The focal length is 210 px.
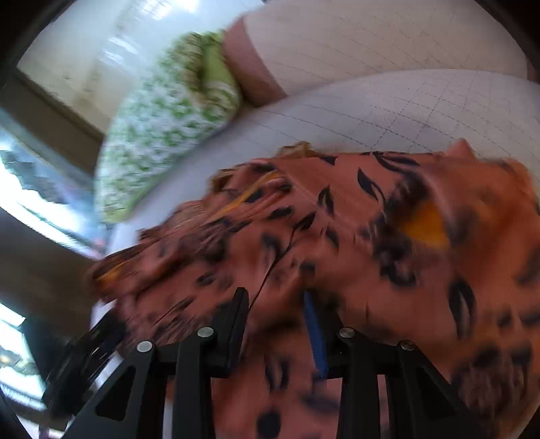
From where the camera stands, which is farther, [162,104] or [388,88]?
[162,104]

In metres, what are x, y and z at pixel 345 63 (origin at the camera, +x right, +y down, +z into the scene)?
(0.116, -0.275, 0.233)

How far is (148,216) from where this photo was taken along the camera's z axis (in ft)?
1.263

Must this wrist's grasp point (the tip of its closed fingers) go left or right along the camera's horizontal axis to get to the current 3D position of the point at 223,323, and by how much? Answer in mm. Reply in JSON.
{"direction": "left", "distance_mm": 22}

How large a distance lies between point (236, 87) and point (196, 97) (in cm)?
8.9

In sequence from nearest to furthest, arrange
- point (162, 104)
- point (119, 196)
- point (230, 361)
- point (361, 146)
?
point (230, 361) → point (361, 146) → point (162, 104) → point (119, 196)

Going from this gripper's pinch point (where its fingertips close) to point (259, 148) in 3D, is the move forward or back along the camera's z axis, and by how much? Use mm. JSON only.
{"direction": "forward", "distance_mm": 143}

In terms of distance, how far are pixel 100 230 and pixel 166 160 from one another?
0.779 metres

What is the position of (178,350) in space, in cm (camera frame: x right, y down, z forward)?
(-3.6, 4.4, 6.6)

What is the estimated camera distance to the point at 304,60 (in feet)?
0.829

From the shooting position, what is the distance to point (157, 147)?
0.323 m

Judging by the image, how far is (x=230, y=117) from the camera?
0.328 m

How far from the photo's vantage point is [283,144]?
0.250 metres

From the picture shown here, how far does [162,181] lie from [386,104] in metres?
0.447

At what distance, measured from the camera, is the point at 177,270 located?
19.1 centimetres

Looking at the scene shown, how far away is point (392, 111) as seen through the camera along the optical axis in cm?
18.1

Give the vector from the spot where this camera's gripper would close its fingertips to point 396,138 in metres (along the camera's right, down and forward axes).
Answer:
(0.120, -0.133, 0.035)

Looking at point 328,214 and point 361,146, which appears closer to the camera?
point 328,214

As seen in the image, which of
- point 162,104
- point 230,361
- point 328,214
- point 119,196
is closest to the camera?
point 230,361

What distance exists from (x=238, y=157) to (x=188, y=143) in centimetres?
13.3

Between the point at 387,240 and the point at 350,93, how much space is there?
248 millimetres

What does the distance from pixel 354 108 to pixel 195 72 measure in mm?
299

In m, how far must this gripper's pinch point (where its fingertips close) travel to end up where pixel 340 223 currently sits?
0.062

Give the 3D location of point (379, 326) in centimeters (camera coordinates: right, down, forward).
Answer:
(5.3, 4.4, 8.7)

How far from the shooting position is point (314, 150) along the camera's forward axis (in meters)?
0.214

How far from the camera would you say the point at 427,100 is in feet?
0.519
